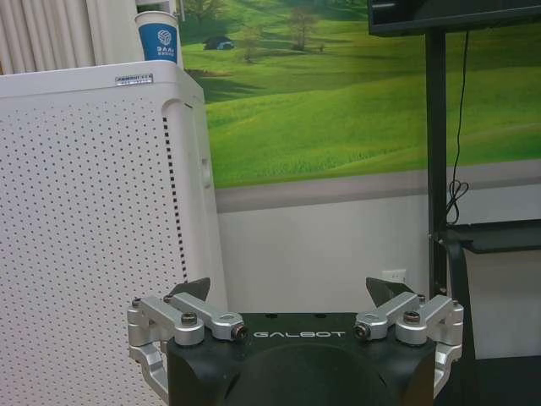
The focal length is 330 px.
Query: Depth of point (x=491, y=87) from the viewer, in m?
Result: 1.062 m
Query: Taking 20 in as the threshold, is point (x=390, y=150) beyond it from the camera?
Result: yes
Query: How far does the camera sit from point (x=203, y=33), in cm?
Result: 104.9 cm
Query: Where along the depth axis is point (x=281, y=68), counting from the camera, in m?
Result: 1.063 m
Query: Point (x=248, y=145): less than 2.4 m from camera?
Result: yes
